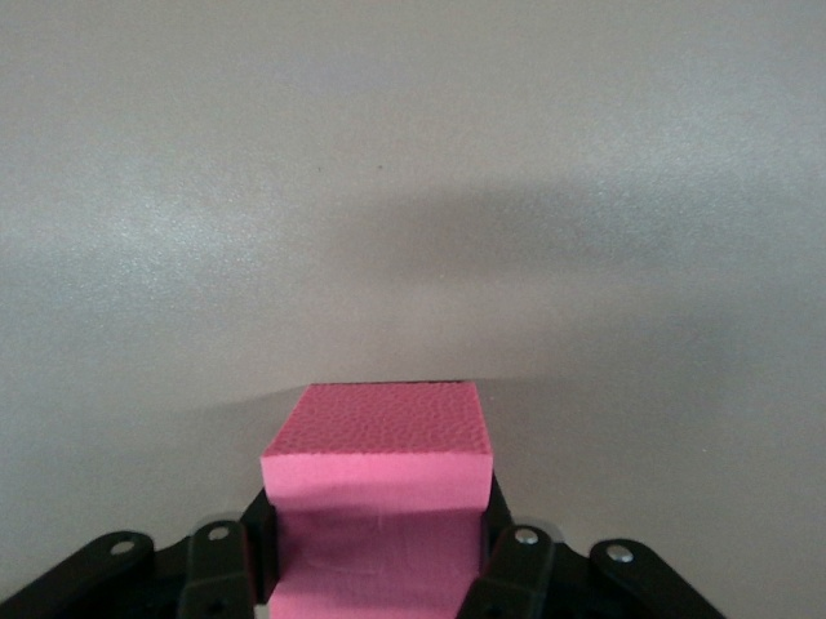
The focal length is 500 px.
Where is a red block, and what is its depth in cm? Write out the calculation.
Location: (380, 467)
Edge pixels: (271, 500), (487, 500)
Size in the image = 487 - 271 = 216 px
Real size: about 5.5 cm
Distance = focal length * real size / size in the image = 500 * 5.5 / 216 = 12.7 cm
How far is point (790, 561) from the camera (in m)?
0.204
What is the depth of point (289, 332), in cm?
17.7
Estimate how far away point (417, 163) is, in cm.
17.0
